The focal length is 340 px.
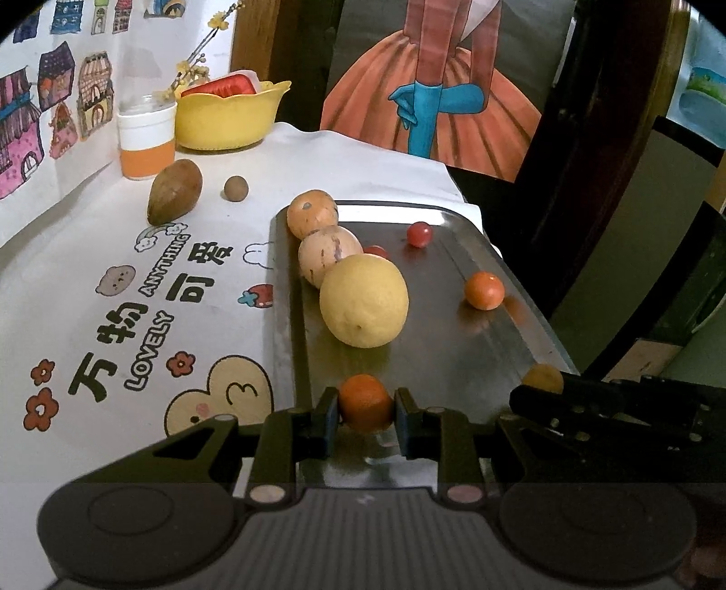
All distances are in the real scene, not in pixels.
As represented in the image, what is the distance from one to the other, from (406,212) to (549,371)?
9.32 inches

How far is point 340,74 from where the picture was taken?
2.219 ft

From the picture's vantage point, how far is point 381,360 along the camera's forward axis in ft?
0.71

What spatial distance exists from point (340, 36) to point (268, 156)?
0.46 m

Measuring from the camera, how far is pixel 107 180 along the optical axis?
0.32 metres

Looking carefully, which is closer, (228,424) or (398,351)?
(228,424)

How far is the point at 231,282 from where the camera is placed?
9.51 inches

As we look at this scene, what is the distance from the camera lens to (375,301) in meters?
0.19

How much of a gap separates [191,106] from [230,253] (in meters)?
0.27

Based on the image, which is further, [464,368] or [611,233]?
[611,233]

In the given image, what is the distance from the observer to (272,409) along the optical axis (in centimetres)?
17.5

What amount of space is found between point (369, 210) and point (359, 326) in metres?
0.19

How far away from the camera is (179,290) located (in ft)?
0.74

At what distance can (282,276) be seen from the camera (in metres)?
0.24

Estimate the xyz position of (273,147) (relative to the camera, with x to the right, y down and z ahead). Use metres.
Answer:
(-0.149, -0.271, 0.482)

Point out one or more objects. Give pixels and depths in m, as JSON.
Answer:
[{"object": "white printed cloth", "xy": [91, 254], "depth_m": 0.230}, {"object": "metal tray", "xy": [291, 318], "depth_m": 0.213}, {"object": "yellow bowl", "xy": [227, 120], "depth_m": 0.381}, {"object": "brown pointed fruit", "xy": [175, 191], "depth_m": 0.268}, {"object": "big yellow fruit", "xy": [363, 300], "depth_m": 0.186}, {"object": "small orange", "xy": [365, 402], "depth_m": 0.139}]

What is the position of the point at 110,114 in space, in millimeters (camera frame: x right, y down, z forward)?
(-322, -253, 273)

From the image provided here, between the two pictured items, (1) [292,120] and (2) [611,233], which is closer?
(2) [611,233]
